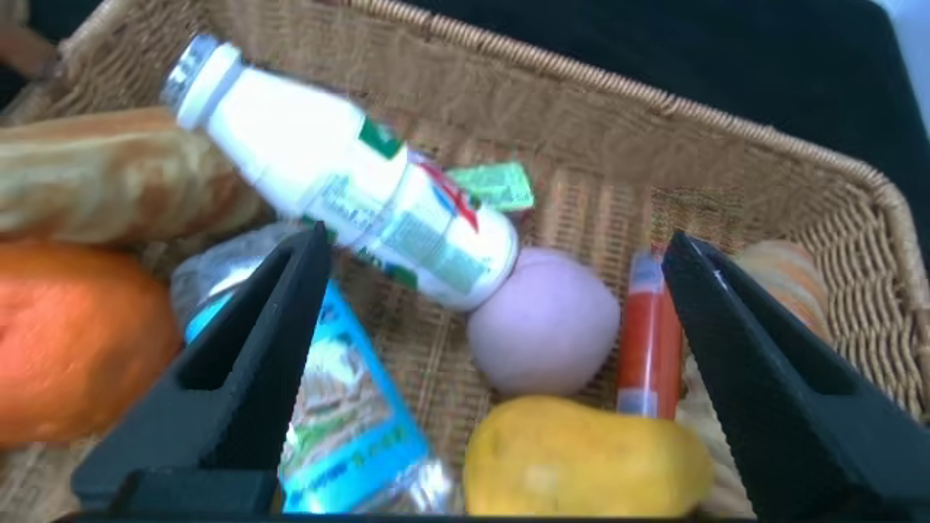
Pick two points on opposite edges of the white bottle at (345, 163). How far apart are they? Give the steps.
True size ≈ 4.0 cm
Edges: (314, 218), (371, 119)
Size in pixels = √((371 - 314)² + (218 - 119)²) = 114 px
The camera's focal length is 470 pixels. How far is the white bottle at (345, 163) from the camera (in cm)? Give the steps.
Distance = focal length · true size / size in pixels = 470 · 4.0 / 114 = 16.5 cm
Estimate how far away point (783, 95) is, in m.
0.37
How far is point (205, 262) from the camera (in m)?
0.17
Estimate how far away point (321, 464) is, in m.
0.15
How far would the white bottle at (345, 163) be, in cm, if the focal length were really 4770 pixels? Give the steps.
Distance = focal length · true size / size in pixels = 4770 · 4.0 / 114 = 167.4 cm
